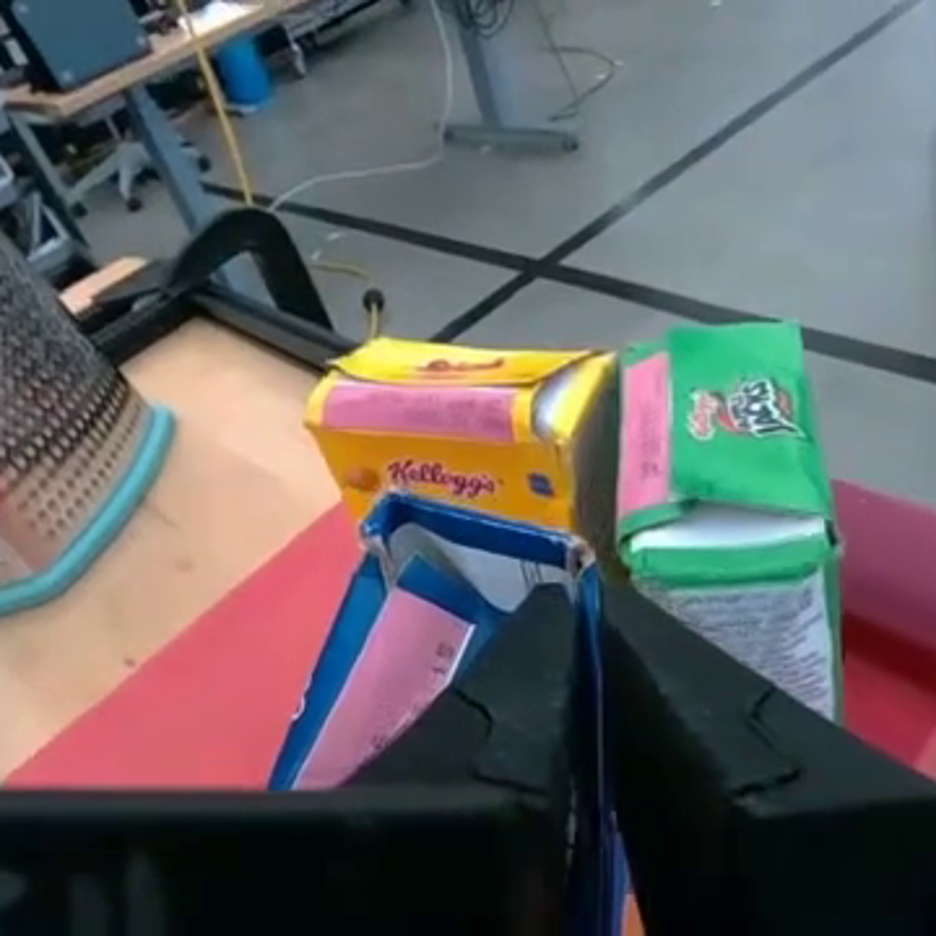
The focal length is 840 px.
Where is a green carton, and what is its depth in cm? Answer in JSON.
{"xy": [726, 490], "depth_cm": 15.7}
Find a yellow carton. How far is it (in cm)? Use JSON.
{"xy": [443, 419], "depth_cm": 20.1}
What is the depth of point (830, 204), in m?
2.166
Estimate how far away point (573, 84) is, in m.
3.379
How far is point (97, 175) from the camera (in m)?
3.679
